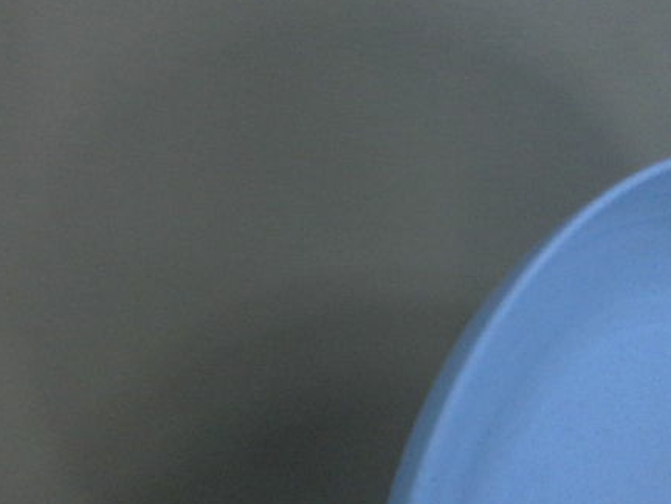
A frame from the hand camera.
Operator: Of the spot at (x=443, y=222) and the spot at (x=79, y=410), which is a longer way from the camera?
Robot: The spot at (x=443, y=222)
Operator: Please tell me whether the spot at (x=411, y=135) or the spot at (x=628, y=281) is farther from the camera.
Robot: The spot at (x=411, y=135)
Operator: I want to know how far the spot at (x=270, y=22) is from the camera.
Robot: 23.8 centimeters
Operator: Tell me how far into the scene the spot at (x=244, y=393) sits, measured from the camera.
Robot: 23.9 centimeters
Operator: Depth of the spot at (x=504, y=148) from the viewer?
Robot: 26.7 centimeters
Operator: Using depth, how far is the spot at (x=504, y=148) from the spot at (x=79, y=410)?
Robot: 17.2 centimeters
